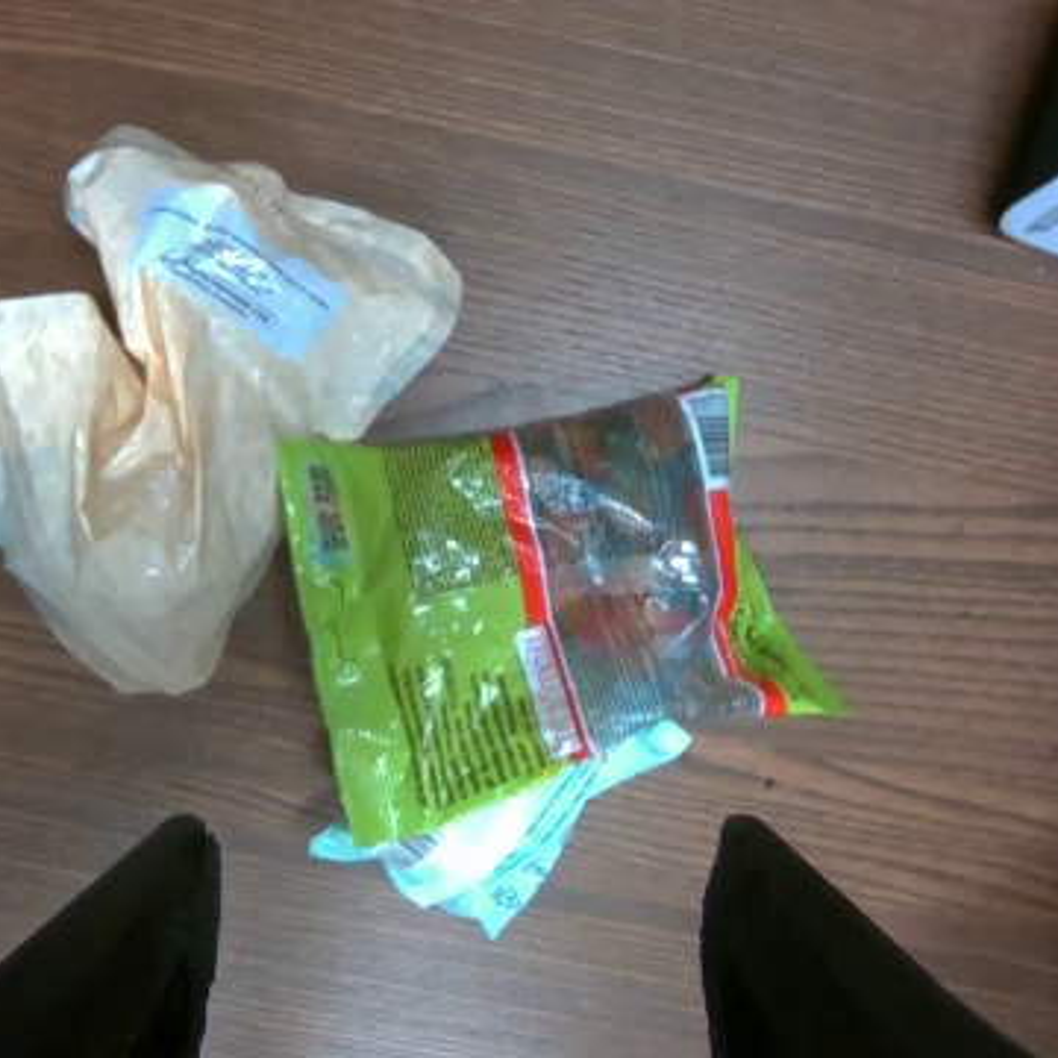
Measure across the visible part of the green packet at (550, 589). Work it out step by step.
Real size ≈ 16.0 cm
Opposite edges: (311, 649), (739, 542)
Size in pixels = √((739 - 311)² + (649 - 542)²) = 441 px
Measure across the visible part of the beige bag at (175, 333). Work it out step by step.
Real size ≈ 16.0 cm
Opposite edges: (10, 569), (280, 185)
Size in pixels = √((280 - 10)² + (569 - 185)²) = 469 px
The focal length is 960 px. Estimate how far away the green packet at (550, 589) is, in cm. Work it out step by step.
Depth = focal length × real size / size in pixels = 960 × 16.0 / 441 = 34.8 cm
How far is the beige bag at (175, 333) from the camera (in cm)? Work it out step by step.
Depth = focal length × real size / size in pixels = 960 × 16.0 / 469 = 32.8 cm
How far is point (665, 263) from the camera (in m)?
0.37
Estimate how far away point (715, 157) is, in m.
0.37
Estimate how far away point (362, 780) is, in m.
0.33
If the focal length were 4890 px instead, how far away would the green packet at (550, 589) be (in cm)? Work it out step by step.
Depth = focal length × real size / size in pixels = 4890 × 16.0 / 441 = 177.4 cm
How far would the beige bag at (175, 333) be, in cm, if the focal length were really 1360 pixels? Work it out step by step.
Depth = focal length × real size / size in pixels = 1360 × 16.0 / 469 = 46.4 cm
